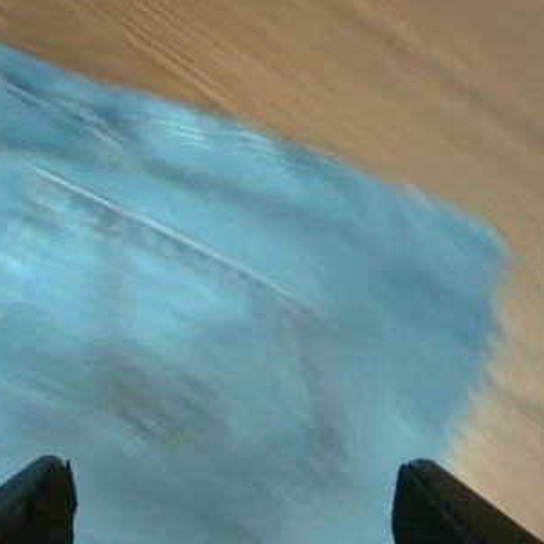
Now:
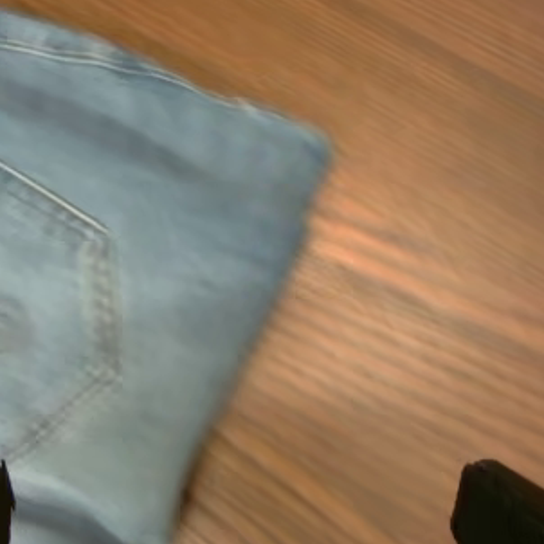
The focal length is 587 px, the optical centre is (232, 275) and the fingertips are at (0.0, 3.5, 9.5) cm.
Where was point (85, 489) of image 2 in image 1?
out of view
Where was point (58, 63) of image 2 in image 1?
[219, 151]
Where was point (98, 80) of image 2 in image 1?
[263, 165]
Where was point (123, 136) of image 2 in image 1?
[304, 215]
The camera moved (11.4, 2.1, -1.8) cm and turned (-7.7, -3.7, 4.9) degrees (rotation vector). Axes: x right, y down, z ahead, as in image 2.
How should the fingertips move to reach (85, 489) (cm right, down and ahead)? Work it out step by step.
Same point in image 1: out of view, so can't triangulate
Depth: about 24.0 cm
Right of the camera = (x - centre x) * depth / focal length = (85 - 232) * 24.0 / 587 = -6.0 cm
Down from the camera = (y - centre y) * depth / focal length = (489 - 275) * 24.0 / 587 = 8.7 cm
From the fingertips = (right, down, depth) - fingertips = (-6.0, 8.7, 24.0) - (0.0, 3.5, 9.5) = (-6.0, 5.2, 14.5) cm
Between the fingers? no
